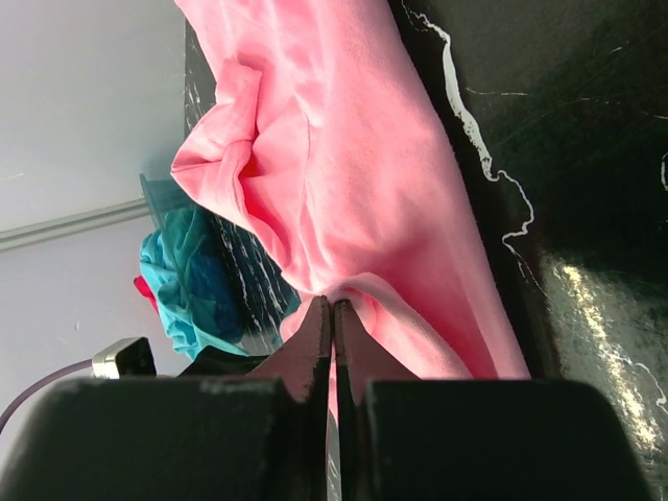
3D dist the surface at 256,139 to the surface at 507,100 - 0.164 m
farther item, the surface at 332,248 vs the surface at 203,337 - the surface at 203,337
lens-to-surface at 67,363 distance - 0.754 m
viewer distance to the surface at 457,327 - 0.151 m
